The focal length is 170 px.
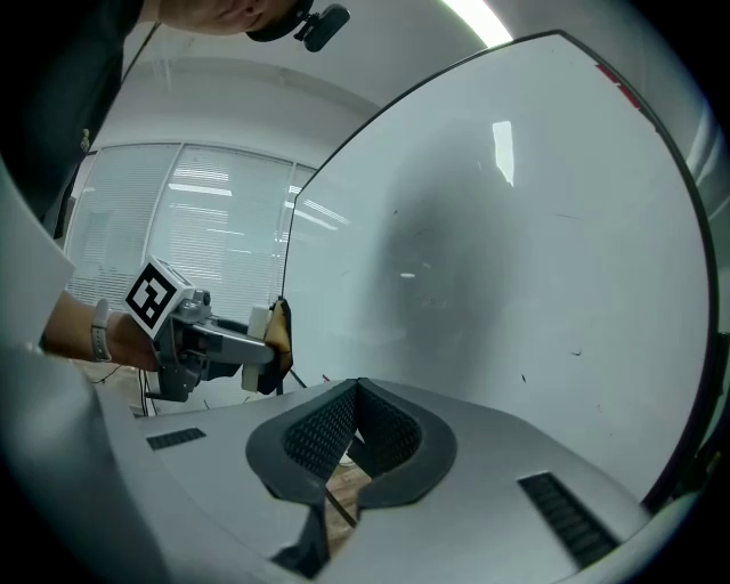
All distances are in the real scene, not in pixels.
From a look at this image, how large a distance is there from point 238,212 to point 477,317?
5.538 feet

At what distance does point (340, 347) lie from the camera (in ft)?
1.388

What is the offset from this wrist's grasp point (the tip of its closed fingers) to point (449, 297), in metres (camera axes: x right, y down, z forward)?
(0.129, -0.043, 0.125)

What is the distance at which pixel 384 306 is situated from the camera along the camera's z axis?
1.069ft

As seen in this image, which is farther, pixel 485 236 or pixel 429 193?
pixel 429 193

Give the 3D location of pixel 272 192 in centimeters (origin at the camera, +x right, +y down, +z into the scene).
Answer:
(-83.4, -88.5, 131.5)

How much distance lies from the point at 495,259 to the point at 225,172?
191.2cm

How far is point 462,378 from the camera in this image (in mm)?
200

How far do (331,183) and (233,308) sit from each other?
48.06 inches

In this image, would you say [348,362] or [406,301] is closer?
[406,301]

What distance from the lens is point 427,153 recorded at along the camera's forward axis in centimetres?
27.4

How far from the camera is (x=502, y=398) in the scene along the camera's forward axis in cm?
15.6

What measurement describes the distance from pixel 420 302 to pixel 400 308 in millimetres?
40

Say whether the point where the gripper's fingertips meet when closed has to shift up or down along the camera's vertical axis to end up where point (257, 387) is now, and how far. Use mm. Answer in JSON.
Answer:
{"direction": "down", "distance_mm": 67}

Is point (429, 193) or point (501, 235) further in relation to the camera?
point (429, 193)

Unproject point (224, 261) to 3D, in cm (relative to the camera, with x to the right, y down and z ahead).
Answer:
(-111.6, -22.8, 113.3)

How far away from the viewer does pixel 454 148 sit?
23.0 centimetres

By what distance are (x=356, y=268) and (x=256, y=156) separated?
68.83 inches

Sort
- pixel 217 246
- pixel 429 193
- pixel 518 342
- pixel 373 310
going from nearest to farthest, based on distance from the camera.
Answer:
pixel 518 342 < pixel 429 193 < pixel 373 310 < pixel 217 246

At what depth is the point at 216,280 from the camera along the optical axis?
3.619ft

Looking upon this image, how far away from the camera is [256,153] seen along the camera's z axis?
1.197 meters

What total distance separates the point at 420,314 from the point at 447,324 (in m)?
0.048

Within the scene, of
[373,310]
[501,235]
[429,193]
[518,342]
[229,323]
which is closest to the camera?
[518,342]

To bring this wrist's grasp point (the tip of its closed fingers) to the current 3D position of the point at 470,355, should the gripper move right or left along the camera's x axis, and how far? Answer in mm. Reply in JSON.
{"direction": "right", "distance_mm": 146}

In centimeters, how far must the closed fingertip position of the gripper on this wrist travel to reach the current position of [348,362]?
31.0

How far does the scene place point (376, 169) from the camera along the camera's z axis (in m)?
0.389

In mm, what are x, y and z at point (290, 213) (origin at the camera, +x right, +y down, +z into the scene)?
(-671, -691, 1405)
